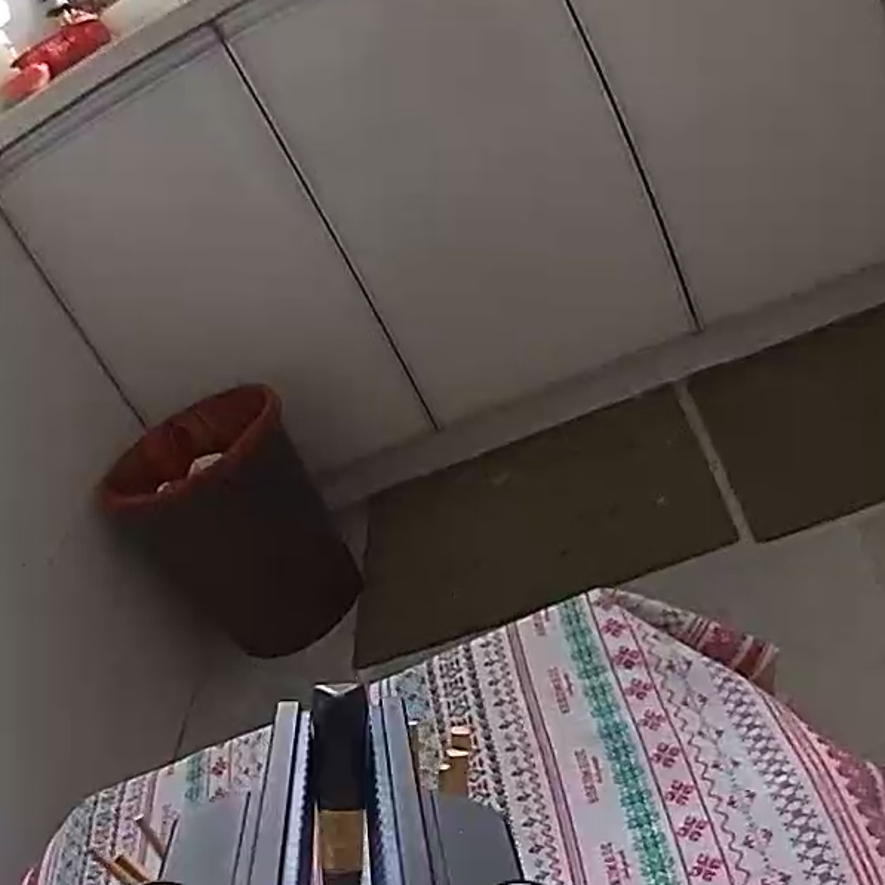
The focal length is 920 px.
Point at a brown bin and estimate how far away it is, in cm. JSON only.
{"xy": [246, 535], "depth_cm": 111.6}
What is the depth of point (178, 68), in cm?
103.2
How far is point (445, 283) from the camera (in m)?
1.18
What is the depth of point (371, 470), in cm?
136.5
